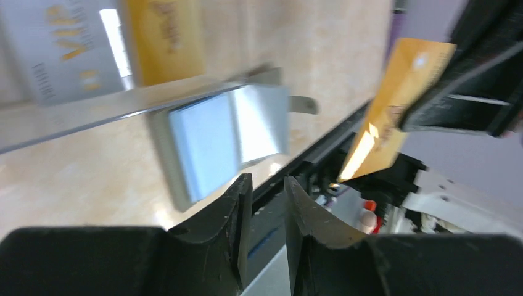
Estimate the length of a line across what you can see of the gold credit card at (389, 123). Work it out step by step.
Physical span ≈ 8.6 cm
Edges: (367, 174), (427, 41)
Span in pixels = sqrt((427 - 367)^2 + (174 - 41)^2) = 146 px
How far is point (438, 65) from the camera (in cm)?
15.3
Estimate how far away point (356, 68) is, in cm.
51.0
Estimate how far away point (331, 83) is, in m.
0.445
